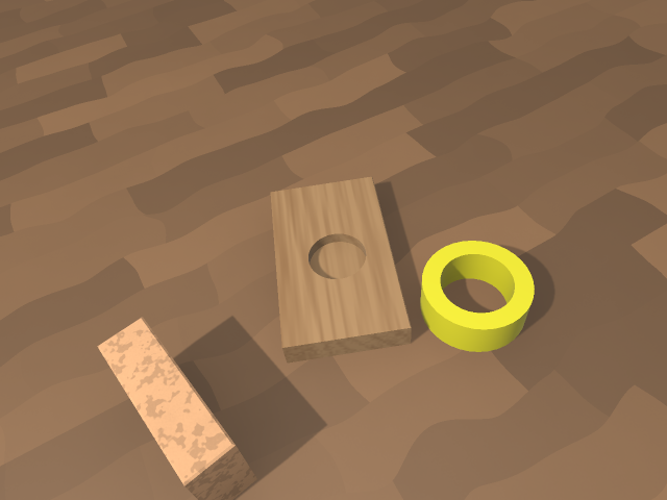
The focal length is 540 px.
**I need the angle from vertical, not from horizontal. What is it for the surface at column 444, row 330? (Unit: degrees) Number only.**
0

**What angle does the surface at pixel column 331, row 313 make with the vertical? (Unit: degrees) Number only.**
90

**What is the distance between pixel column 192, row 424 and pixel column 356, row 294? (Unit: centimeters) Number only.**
9.2

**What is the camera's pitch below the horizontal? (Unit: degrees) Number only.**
50

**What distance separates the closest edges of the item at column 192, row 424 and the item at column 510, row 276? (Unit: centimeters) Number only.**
9.7

